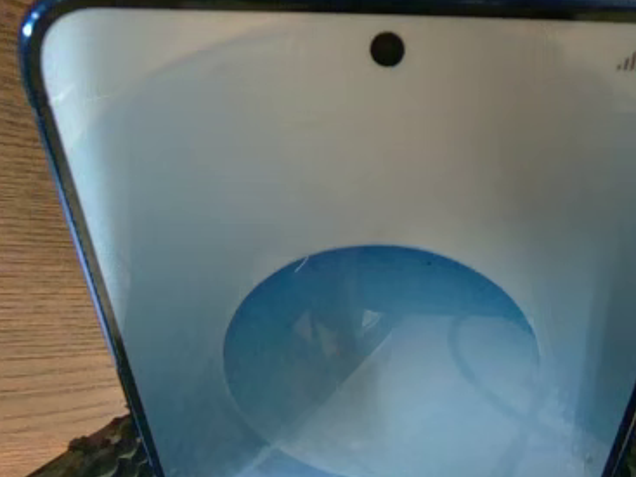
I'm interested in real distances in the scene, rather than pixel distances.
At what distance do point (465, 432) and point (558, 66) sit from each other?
0.05 meters

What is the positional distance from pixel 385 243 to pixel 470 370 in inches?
0.88

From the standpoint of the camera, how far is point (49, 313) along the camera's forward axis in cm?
14.5

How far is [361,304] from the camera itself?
0.228 ft

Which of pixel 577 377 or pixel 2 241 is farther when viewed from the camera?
pixel 2 241

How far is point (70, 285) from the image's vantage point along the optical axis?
14.1cm

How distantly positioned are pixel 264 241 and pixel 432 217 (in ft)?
0.06

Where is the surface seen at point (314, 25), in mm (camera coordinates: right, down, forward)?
(0, -20, 54)

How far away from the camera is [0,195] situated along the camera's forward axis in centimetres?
12.1

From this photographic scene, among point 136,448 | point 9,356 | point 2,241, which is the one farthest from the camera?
point 9,356

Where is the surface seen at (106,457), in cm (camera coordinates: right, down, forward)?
(-3.0, 3.2, 8.6)

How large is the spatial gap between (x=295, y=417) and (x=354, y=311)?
0.81 inches

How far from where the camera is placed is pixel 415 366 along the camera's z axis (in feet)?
0.24

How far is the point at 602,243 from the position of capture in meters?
0.06

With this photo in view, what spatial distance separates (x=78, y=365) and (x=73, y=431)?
3.3 cm

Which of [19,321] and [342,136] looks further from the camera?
[19,321]

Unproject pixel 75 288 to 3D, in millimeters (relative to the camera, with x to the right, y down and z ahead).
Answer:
(-57, 12, 142)

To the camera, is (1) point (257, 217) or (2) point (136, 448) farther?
(2) point (136, 448)

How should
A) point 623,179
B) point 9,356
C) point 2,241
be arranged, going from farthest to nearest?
1. point 9,356
2. point 2,241
3. point 623,179

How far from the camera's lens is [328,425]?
0.264 feet

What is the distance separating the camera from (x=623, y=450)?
76mm

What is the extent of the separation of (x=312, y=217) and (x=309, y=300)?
0.01 meters

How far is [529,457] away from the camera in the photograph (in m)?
0.08
